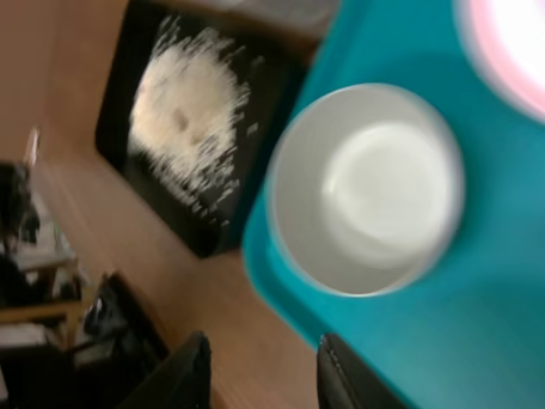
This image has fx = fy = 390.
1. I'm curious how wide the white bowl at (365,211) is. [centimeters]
I'd put it at 12 cm.
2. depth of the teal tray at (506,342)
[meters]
Maybe 0.21 m.
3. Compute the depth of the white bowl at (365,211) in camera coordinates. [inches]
It's roughly 10 in from the lens.
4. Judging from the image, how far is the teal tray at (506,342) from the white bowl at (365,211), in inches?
roughly 4 in
